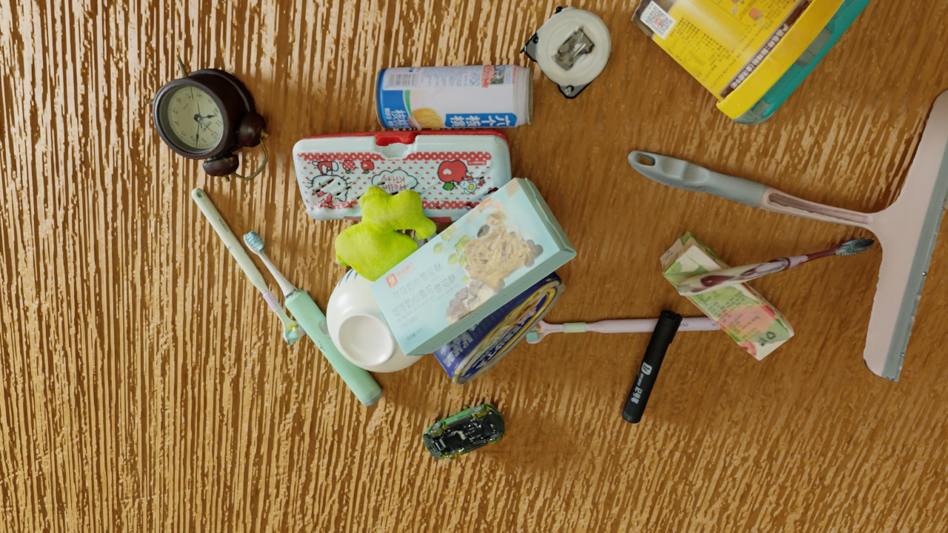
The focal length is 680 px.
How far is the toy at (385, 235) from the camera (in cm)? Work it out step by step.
Opposite edges: (339, 264), (418, 193)
Actual size across the view ~ 9.7 cm
Size in pixels = sqrt((418 - 339)**2 + (264 - 193)**2) = 106 px
Distance from the camera = focal length * actual size / size in pixels = 680 * 9.7 / 106 = 62.2 cm
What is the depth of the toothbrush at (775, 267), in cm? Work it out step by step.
Opposite edges: (677, 289), (873, 239)
Actual size across the view ~ 17.4 cm
Size in pixels = sqrt((873 - 677)**2 + (289 - 239)**2) = 202 px
Distance from the camera = focal length * actual size / size in pixels = 680 * 17.4 / 202 = 58.6 cm
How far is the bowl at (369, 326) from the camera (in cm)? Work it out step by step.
Opposite edges: (345, 273), (409, 366)
Actual size across the view ~ 11.3 cm
Size in pixels = sqrt((409 - 345)**2 + (366 - 273)**2) = 113 px
Distance from the camera = focal length * actual size / size in pixels = 680 * 11.3 / 113 = 68.0 cm
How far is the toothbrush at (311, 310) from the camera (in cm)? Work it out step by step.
Opposite edges: (245, 234), (375, 403)
Actual size across the view ~ 22.6 cm
Size in pixels = sqrt((375 - 245)**2 + (403 - 234)**2) = 213 px
Distance from the camera = focal length * actual size / size in pixels = 680 * 22.6 / 213 = 72.2 cm
